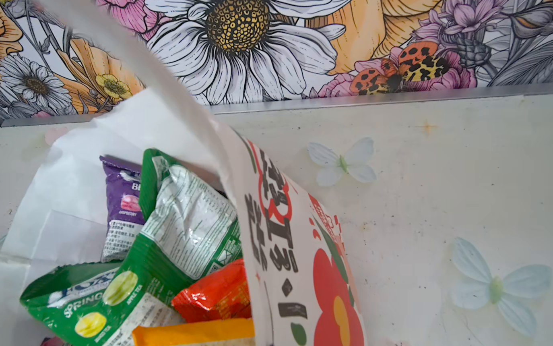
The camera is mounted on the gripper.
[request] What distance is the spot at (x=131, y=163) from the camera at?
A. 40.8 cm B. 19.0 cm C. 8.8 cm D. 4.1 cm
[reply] B. 19.0 cm
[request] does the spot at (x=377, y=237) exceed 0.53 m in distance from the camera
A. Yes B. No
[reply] B. No
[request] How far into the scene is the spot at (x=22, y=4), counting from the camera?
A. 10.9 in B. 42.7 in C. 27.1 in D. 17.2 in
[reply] D. 17.2 in
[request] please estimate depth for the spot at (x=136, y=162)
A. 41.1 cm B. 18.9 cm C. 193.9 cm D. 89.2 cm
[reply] B. 18.9 cm
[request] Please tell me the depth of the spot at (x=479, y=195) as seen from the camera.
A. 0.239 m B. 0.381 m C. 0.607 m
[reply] B. 0.381 m
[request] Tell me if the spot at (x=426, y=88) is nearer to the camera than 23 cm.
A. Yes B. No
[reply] B. No
